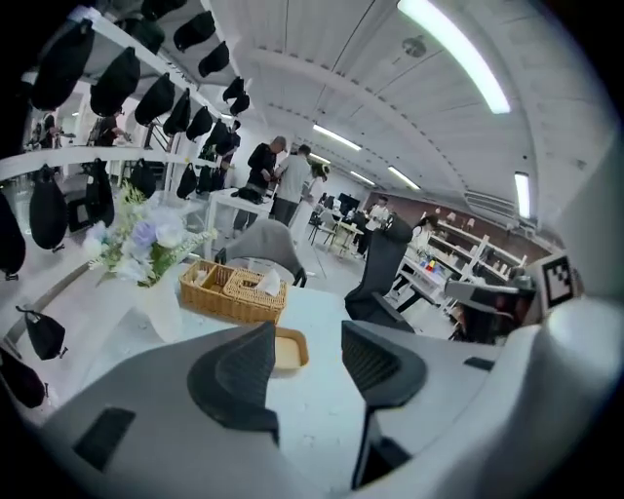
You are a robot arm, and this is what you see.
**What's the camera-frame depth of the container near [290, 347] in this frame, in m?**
The container near [290, 347] sits about 0.373m away.

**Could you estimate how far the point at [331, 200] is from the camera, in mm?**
About 5003mm.

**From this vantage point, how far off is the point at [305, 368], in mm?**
332mm from the camera.

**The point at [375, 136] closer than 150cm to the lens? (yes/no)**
No

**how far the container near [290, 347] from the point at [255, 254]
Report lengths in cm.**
I'd say 69.8cm.

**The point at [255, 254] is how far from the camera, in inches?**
Somewhere near 37.4in.

